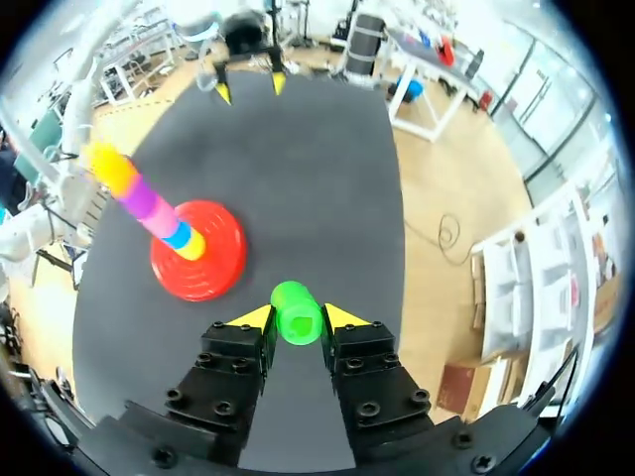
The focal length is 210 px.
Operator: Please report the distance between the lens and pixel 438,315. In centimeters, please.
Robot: about 105 centimeters
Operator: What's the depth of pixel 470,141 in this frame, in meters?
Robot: about 1.73 meters
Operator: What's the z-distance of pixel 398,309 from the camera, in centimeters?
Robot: about 31 centimeters
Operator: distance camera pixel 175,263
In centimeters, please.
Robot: about 30 centimeters
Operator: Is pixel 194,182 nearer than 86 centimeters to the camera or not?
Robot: yep
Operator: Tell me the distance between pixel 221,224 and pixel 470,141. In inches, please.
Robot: about 107 inches
